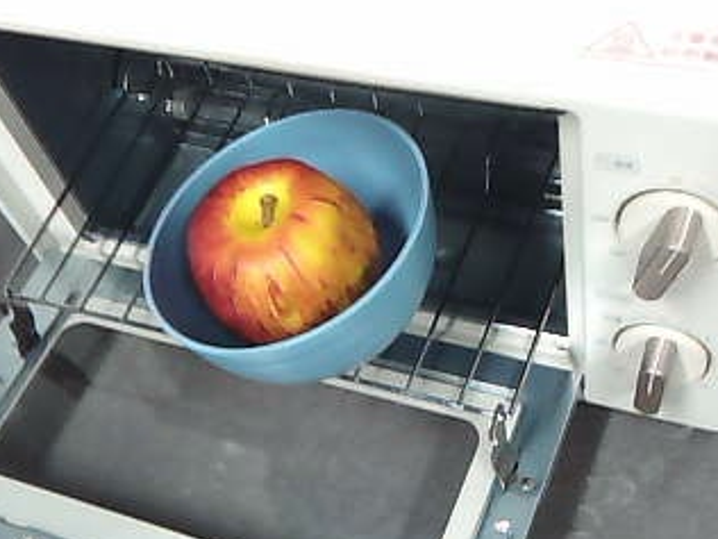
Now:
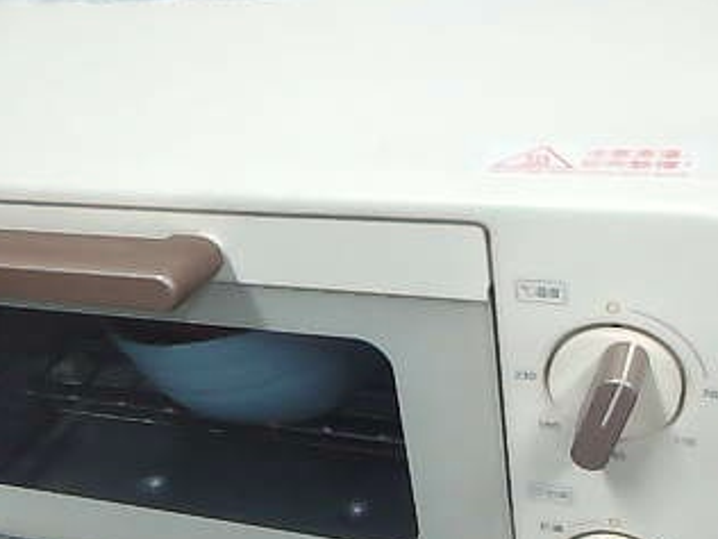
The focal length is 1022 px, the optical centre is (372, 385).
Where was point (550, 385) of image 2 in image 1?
[620, 228]
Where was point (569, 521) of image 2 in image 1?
[627, 316]
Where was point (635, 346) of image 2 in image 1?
[692, 211]
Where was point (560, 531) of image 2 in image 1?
[619, 321]
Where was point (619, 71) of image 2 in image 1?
out of view
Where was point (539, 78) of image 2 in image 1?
out of view
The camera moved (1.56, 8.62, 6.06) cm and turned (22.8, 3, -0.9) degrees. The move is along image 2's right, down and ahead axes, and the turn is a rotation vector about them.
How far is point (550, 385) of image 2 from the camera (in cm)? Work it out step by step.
Same point in image 1: (620, 228)
Lens distortion: small
With the camera's turn undone = (620, 228) rotated by (-22.8, -3, 0.9) degrees = (567, 644)
Parallax in y = 644 - 385 = 259 px
Pixels from centre = 644 - 385 = 259 px
Depth = (focal length × move down - pixels from centre × move ahead) / parallax = (1022 × 8.62 - 259 × 6.06) / 259 = (8809.64 - 1569.54) / 259 = 7240.1 / 259 = 28.0 cm
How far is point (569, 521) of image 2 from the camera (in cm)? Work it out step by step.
Same point in image 1: (627, 316)
Lens distortion: small
With the camera's turn undone = (627, 316) rotated by (-22.8, -3, 0.9) degrees = (580, 738)
Parallax in y = 738 - 521 = 217 px
Pixels from centre = 738 - 385 = 353 px
Depth = (focal length × move down - pixels from centre × move ahead) / parallax = (1022 × 8.62 - 353 × 6.06) / 217 = (8809.64 - 2139.18) / 217 = 6670.46 / 217 = 30.7 cm
